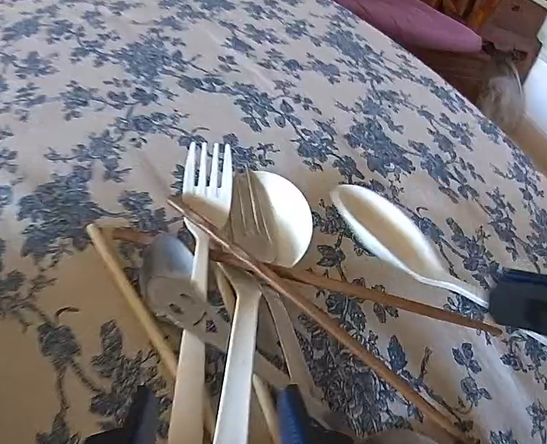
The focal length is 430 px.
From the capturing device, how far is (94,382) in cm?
16.2

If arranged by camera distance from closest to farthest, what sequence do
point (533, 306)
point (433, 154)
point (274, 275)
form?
point (533, 306) < point (274, 275) < point (433, 154)

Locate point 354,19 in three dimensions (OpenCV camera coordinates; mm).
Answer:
(119, -286, 551)

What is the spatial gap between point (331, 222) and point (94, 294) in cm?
14.2

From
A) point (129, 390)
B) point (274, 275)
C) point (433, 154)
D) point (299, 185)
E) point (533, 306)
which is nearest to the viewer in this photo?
point (533, 306)

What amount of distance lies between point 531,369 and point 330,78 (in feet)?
0.975

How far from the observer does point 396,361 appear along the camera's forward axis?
20.3cm

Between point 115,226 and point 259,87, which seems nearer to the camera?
point 115,226

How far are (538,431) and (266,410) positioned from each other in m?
0.162

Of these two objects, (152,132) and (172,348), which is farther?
(152,132)

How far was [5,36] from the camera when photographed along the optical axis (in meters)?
0.368

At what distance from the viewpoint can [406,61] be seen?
47.8 centimetres

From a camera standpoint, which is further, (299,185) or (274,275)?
(299,185)

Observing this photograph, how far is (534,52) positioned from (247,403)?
6.124 ft

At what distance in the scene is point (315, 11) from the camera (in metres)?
0.537

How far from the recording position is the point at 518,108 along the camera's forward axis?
61.63 inches

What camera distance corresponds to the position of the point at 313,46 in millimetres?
442

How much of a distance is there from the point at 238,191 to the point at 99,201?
0.264 feet

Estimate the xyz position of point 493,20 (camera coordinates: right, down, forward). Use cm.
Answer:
(71.1, -66.4, 114.2)

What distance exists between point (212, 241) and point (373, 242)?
9.9cm

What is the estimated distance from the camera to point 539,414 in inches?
7.77

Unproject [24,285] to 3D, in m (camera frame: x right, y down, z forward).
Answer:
(-0.123, 0.028, 0.185)

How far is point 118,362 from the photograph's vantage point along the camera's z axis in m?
0.171
